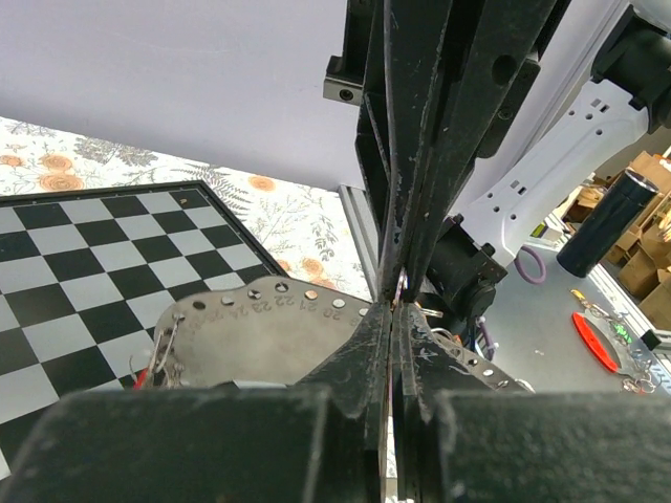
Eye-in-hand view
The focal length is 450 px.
1. What lateral correction lines the TCP up with the chessboard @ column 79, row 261?
Left: 284 mm
2. How far ahead of the fingertips is the chessboard, measured along the gripper's pointing direction?
167 mm
